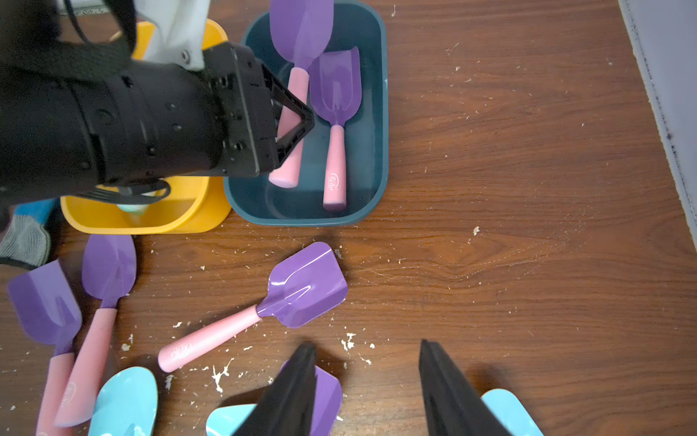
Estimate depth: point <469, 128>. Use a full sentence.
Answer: In camera coordinates, point <469, 128> has a depth of 318 mm.
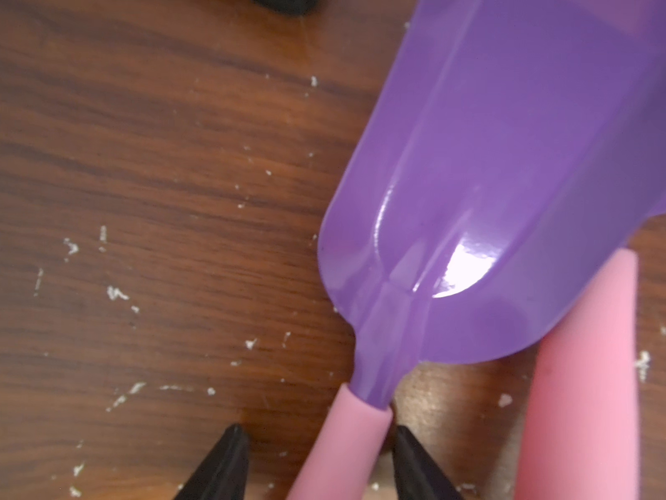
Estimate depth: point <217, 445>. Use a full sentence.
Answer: In camera coordinates, point <217, 445> has a depth of 76 mm.
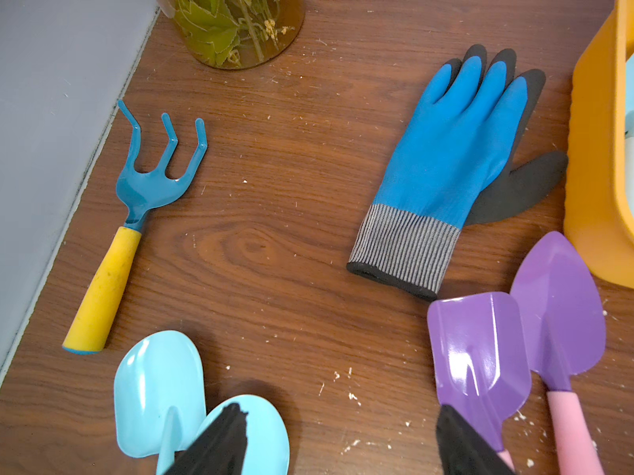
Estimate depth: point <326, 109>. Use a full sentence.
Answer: In camera coordinates, point <326, 109> has a depth of 288 mm.
